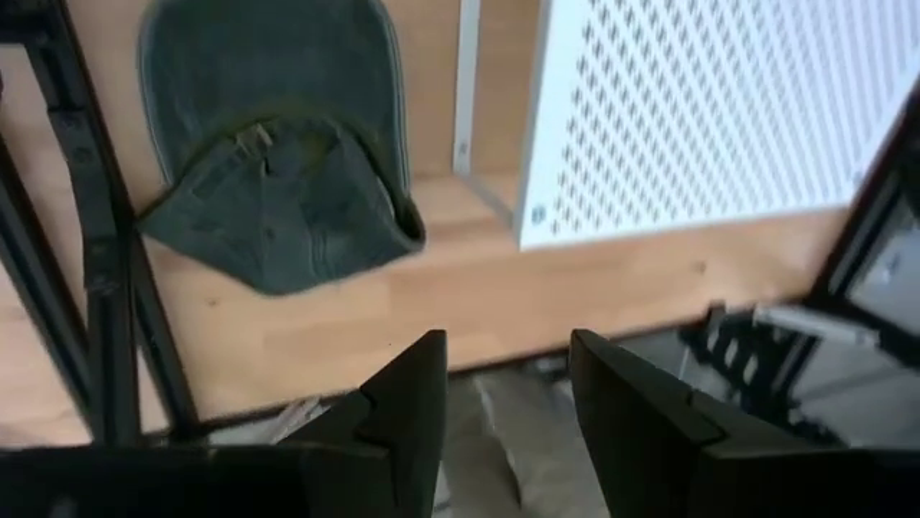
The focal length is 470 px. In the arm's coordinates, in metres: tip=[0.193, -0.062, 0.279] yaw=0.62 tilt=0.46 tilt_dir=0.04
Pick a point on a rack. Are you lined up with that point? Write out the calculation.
Rack: pixel (690, 101)
Going straight down, the gripper lands at: (325, 83)
Error right in the image ≈ 0.199 m
Error up in the image ≈ -0.001 m
Image right, in the arm's axes = (cos(yaw), sin(yaw)) = (cos(0.62), sin(0.62)) = (0.814, 0.581)
Image up, in the arm's axes = (-sin(yaw), cos(yaw)) = (-0.581, 0.814)
Move = error right × image right + error up × image up = 0.199 × (0.814, 0.581) + (-0.001) × (-0.581, 0.814) = (0.163, 0.115) m
Goal = tip + move = (0.193, -0.062) + (0.163, 0.115) = (0.356, 0.053) m
Distance to move = √(0.163² + 0.115²) = 0.199 m
Lined up (within 0.02 m)? 0.199 ≥ 0.02, so no
